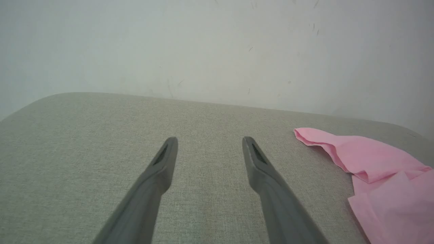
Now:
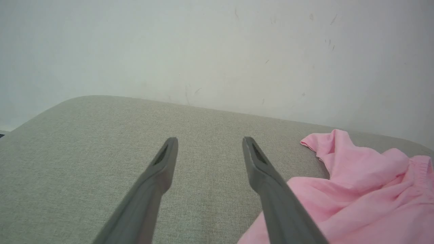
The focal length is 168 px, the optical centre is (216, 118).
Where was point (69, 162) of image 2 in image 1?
[34, 166]
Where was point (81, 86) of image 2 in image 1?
[57, 84]
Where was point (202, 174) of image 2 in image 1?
[177, 171]
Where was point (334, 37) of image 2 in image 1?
[318, 21]
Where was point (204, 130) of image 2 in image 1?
[183, 124]
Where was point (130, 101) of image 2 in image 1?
[106, 97]
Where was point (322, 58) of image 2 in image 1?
[306, 44]
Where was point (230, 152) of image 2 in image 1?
[209, 146]
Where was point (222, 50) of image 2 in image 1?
[203, 38]
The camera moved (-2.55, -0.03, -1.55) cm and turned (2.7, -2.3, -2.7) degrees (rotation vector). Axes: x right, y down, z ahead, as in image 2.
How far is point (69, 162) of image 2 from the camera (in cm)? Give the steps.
Same point in image 1: (34, 166)
Lens distortion: too large to triangulate
Estimated depth ≈ 22.4 cm
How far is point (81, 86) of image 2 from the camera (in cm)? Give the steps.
Same point in image 1: (57, 84)
Lens distortion: too large to triangulate
Estimated depth ≈ 57.2 cm
